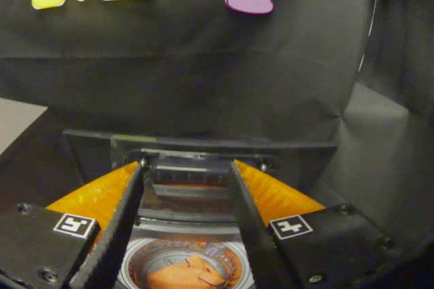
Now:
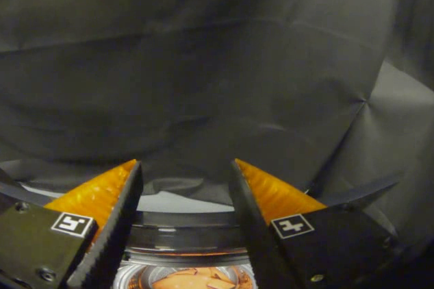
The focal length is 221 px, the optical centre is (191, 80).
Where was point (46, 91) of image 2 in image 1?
[77, 94]
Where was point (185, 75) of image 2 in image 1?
[193, 90]
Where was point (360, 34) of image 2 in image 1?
[335, 61]
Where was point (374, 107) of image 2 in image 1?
[348, 121]
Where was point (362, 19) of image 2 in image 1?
[336, 48]
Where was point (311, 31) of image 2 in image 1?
[294, 59]
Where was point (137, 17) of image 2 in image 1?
[161, 42]
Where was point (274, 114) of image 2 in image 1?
[264, 128]
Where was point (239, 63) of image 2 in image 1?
[236, 83]
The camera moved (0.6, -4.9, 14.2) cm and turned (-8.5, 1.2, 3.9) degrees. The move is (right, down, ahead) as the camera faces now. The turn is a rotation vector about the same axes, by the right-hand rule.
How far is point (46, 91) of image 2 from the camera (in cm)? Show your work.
Match in image 1: (77, 94)
Lens distortion: too large to triangulate
Depth ≈ 48.7 cm
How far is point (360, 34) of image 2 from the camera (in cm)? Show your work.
Match in image 1: (335, 61)
Lens distortion: too large to triangulate
Depth ≈ 38.5 cm
